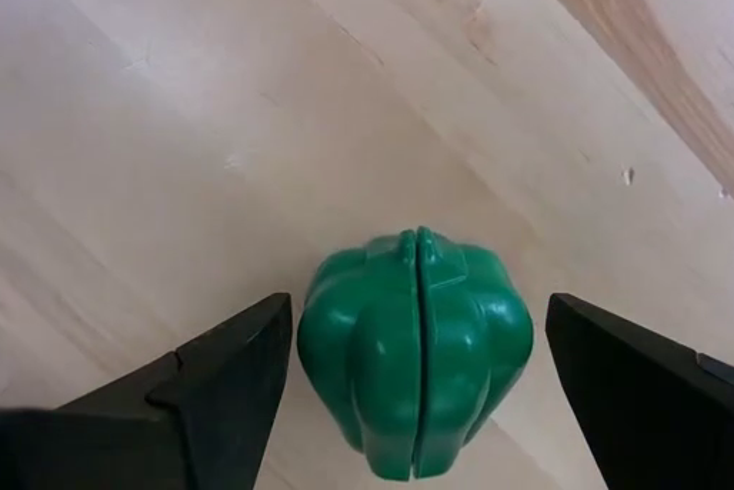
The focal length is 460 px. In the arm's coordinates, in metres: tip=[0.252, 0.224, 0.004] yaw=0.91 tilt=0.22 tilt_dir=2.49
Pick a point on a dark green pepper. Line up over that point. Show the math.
Dark green pepper: at (414, 350)
Going straight down, the gripper lands at: (429, 317)
Error right in the image ≈ -0.005 m
Error up in the image ≈ 0.001 m
Image right, in the arm's axes = (cos(yaw), sin(yaw)) = (cos(0.91), sin(0.91)) = (0.614, 0.790)
Image up, in the arm's axes = (-sin(yaw), cos(yaw)) = (-0.790, 0.614)
Move = error right · image right + error up · image up = -0.005 · (0.614, 0.790) + 0.001 · (-0.790, 0.614) = (-0.004, -0.003) m
New position = tip + move = (0.252, 0.224) + (-0.004, -0.003) = (0.248, 0.221) m
Distance to move = √((-0.004)² + (-0.003)²) = 0.005 m
Lined up before the move (within 0.02 m)? 0.005 < 0.02, so yes
